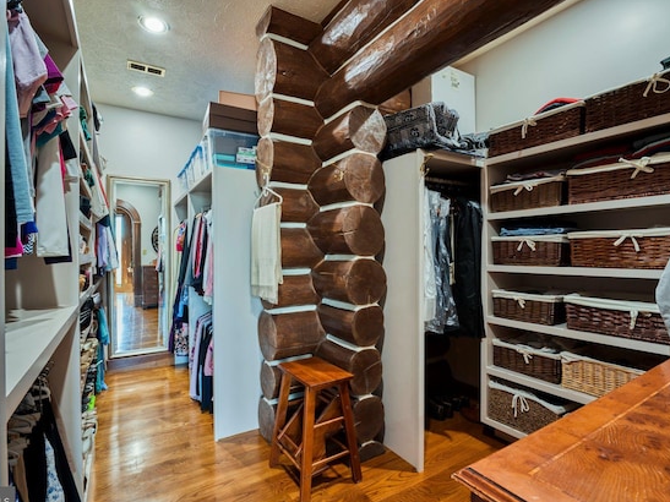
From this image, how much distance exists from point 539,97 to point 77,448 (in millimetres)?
3417

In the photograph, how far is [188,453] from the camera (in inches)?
76.4

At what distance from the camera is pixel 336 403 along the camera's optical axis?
5.84 feet

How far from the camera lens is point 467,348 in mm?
2760

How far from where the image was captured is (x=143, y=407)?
2505mm

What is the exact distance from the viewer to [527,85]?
96.7 inches

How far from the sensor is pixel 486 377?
2.14 metres

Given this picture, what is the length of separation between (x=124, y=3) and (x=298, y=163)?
1.45 metres

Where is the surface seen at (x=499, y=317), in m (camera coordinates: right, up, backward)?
(1.02, -0.42, -2.08)

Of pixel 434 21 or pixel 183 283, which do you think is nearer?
pixel 434 21

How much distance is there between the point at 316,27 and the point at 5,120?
1957 millimetres

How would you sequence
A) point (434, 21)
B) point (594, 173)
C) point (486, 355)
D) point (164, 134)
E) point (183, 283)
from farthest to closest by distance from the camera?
point (164, 134), point (183, 283), point (486, 355), point (594, 173), point (434, 21)

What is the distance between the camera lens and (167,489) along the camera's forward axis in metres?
1.64

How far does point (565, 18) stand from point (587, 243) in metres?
1.61

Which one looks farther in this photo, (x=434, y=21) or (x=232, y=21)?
(x=232, y=21)

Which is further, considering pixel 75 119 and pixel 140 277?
pixel 140 277

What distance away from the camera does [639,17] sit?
6.40ft

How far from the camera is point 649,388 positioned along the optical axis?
0.91 meters

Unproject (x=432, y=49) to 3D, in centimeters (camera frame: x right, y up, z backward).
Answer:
(42, 87, -144)

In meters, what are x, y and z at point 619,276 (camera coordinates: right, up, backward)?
(1.34, -0.12, -1.60)

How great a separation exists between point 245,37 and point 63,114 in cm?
175

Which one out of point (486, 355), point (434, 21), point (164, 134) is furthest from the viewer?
point (164, 134)

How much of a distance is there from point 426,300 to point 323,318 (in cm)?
62
